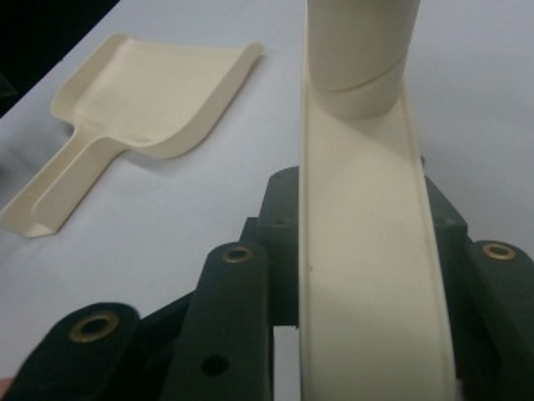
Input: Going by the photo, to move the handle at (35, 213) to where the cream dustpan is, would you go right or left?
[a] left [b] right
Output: [b]
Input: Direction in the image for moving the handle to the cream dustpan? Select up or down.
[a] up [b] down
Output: [a]
